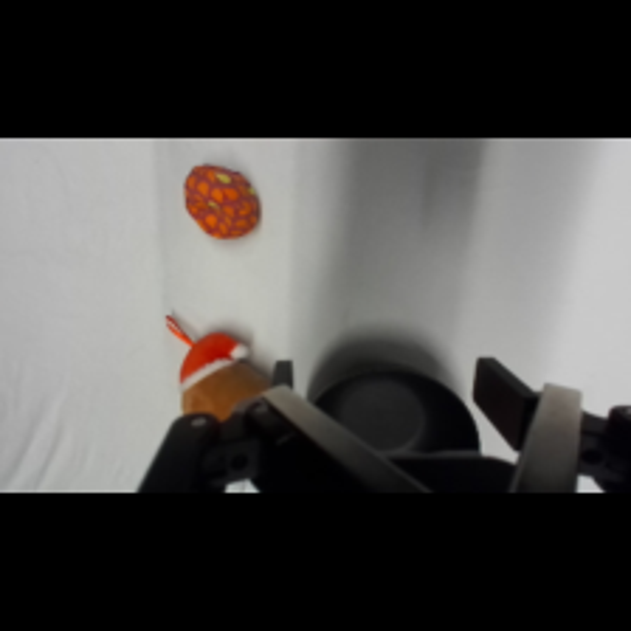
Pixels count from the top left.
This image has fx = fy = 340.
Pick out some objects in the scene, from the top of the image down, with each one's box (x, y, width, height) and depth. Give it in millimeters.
orange patterned ball: [186, 166, 73, 73]; 293 mm
plush toy with red hat: [166, 318, 104, 102]; 334 mm
black bowl: [313, 366, 166, 90]; 385 mm

